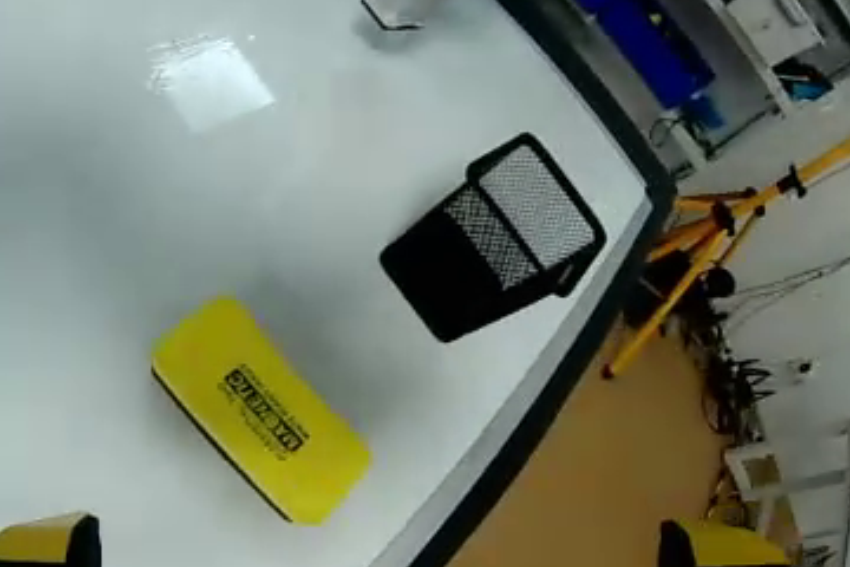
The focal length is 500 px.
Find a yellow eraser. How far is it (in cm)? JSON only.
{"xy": [218, 365], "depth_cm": 21.3}
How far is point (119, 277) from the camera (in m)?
0.226
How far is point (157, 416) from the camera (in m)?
0.214
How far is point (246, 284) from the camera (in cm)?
26.0
